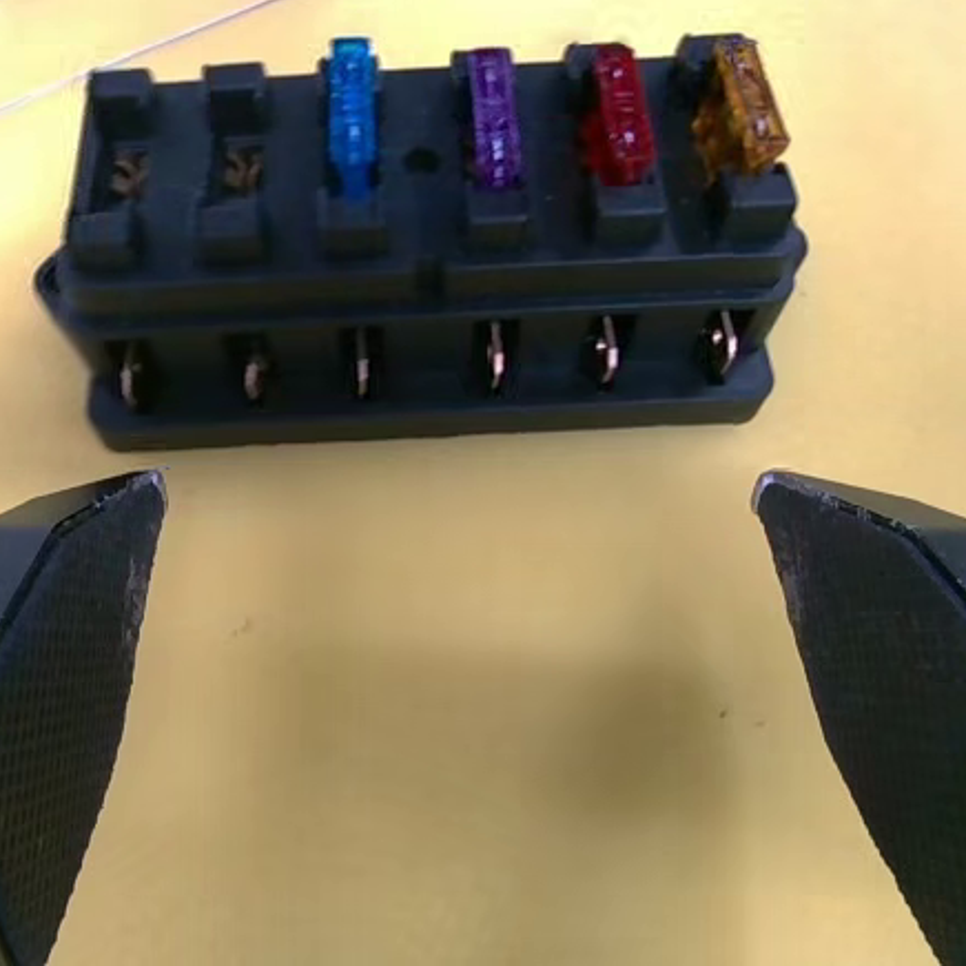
The real-world width of the fuse box is close to 50 millimetres.
Physically, the fuse box is about 91 millimetres in length.
